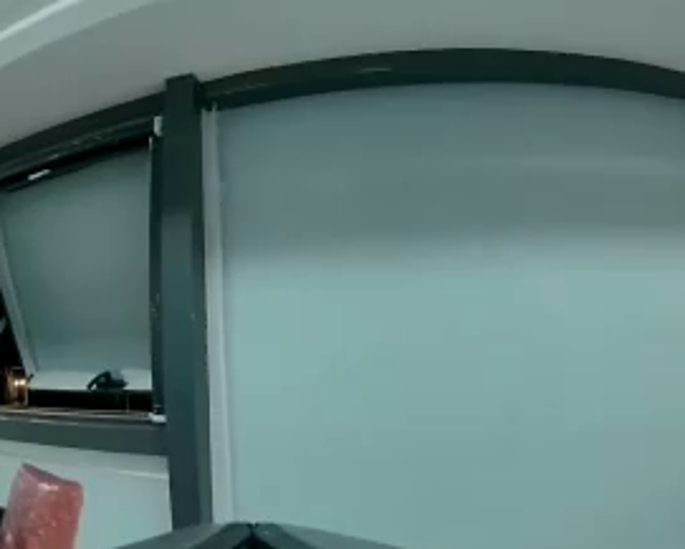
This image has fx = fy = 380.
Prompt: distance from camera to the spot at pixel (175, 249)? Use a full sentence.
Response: Along the camera's viewing axis, the spot at pixel (175, 249) is 79.9 centimeters out.

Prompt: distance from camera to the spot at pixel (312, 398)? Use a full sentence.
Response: Along the camera's viewing axis, the spot at pixel (312, 398) is 83.3 centimeters out.

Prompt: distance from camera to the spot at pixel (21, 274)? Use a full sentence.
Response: Along the camera's viewing axis, the spot at pixel (21, 274) is 102.0 centimeters out.

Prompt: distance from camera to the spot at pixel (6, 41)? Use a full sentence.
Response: Along the camera's viewing axis, the spot at pixel (6, 41) is 66.8 centimeters out.

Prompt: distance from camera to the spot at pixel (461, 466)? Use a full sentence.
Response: Along the camera's viewing axis, the spot at pixel (461, 466) is 79.7 centimeters out.

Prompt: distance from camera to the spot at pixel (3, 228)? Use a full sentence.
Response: Along the camera's viewing axis, the spot at pixel (3, 228) is 101.5 centimeters out.

